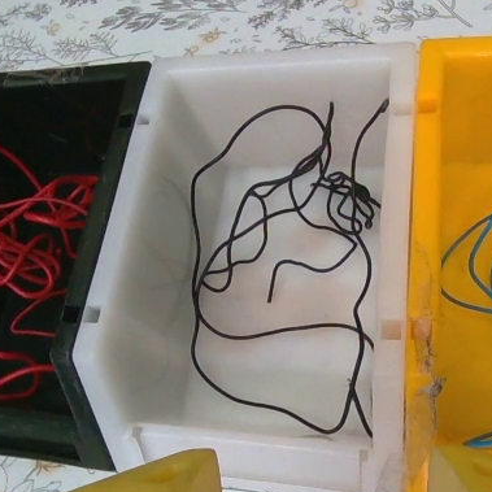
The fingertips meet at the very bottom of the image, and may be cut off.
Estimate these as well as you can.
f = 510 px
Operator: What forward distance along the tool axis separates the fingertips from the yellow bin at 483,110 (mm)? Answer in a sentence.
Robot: The fingertips would draw level with the yellow bin at 483,110 after a forward move of 165 millimeters.
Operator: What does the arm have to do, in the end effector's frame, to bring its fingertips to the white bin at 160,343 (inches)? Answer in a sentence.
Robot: Using the gripper's own axes, the move from the fingertips to the white bin at 160,343 is 2.8 inches left, 1.9 inches down and 4.8 inches forward.
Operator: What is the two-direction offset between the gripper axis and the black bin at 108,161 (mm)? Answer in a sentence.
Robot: To center the black bin at 108,161 on the tool axis, the gripper moves 90 millimeters left and 25 millimeters up.
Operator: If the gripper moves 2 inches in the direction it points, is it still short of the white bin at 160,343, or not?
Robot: Yes
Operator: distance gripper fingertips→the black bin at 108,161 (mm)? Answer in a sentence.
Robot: Measured from the fingertips, the black bin at 108,161 is 176 millimeters away.
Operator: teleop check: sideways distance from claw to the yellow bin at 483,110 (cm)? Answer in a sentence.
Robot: The TCP must translate sideways to align with the yellow bin at 483,110, by 7.4 centimeters right.
